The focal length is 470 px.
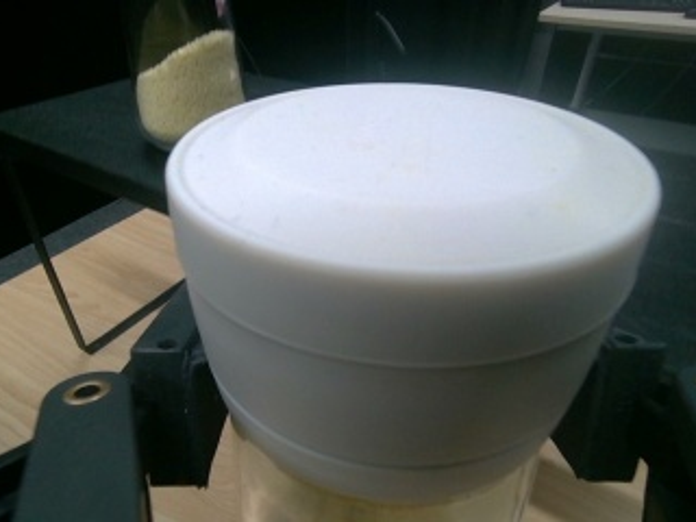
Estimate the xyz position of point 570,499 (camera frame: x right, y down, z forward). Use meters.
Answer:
(0.142, 0.152, 0.306)

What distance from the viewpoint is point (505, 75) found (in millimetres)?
2088

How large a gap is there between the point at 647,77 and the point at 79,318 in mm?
2005

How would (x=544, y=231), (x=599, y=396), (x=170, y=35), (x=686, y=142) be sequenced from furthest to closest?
1. (x=686, y=142)
2. (x=170, y=35)
3. (x=599, y=396)
4. (x=544, y=231)

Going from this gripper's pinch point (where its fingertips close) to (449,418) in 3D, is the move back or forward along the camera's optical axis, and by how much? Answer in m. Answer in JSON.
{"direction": "back", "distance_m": 0.058}

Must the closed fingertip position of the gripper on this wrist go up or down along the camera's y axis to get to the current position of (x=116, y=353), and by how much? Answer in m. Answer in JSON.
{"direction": "down", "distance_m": 0.070}

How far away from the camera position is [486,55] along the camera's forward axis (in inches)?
82.71

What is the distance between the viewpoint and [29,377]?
354mm

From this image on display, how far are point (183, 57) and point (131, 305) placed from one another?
29.8 centimetres

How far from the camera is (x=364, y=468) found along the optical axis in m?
0.061

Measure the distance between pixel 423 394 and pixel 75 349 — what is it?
0.409m

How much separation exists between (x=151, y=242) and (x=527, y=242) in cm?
52.7

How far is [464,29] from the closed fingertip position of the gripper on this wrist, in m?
2.300

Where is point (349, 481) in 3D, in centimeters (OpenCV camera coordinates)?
(0.0, 3.0, 6.3)

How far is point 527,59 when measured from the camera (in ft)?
6.599

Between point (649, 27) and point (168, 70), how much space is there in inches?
64.87

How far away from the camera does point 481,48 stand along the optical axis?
2.097m

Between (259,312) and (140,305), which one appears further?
(140,305)

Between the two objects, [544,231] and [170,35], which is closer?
[544,231]

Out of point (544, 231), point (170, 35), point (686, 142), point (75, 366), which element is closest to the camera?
point (544, 231)

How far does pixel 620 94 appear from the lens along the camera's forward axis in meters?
1.805

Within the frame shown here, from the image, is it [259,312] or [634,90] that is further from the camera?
[634,90]

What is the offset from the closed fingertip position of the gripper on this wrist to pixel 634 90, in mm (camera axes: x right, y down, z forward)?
(1052, -638, 1666)

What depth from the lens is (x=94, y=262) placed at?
485 mm

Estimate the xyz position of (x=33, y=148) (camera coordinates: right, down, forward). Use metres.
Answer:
(-0.163, -0.058, 0.237)

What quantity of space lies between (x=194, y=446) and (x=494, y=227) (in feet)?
0.183

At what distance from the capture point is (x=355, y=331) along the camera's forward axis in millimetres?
47
